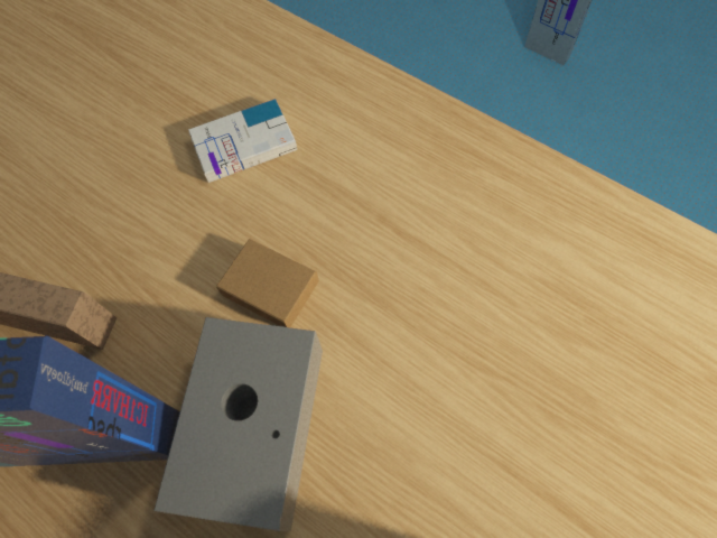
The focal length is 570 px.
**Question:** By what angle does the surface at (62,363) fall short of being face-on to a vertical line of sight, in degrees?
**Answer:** 90 deg.

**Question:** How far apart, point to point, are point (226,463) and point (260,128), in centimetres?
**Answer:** 23.2 centimetres.

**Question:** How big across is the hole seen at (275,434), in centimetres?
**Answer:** 0.4 centimetres.

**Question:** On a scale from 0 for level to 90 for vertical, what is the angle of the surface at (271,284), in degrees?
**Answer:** 0 deg.

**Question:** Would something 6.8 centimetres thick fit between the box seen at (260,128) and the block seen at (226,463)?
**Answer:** Yes.

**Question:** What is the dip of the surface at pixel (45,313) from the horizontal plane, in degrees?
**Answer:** 1 deg.

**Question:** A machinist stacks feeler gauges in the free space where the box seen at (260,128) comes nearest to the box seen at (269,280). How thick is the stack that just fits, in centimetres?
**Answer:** 6.3 centimetres.

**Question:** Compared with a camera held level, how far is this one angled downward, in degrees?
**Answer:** 66 deg.

